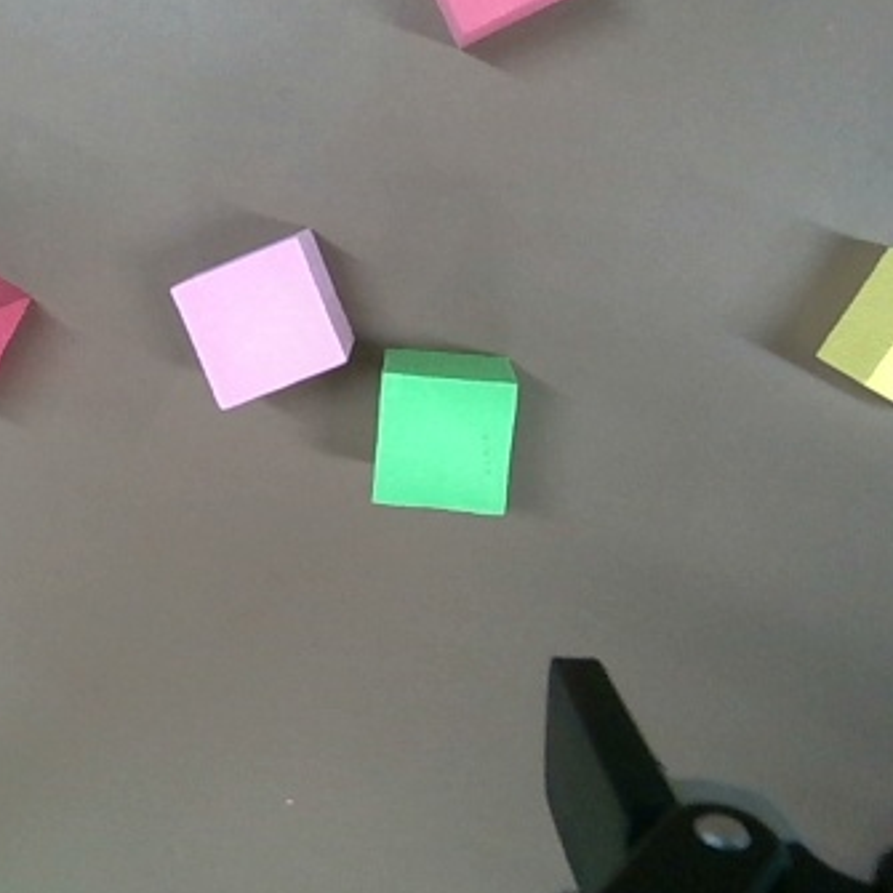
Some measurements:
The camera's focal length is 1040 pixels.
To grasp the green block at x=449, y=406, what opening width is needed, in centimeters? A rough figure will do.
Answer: 6
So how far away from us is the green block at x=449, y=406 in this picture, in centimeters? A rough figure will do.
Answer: 46
